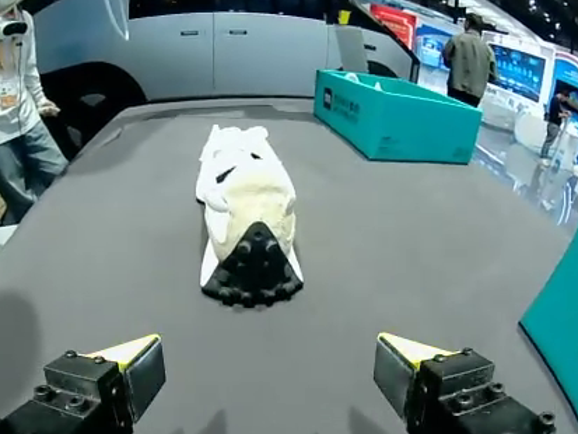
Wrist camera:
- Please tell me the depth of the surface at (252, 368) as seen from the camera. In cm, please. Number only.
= 19.7
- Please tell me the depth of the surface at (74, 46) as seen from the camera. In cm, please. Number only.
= 179.2
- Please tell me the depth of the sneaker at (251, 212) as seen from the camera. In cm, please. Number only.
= 20.9
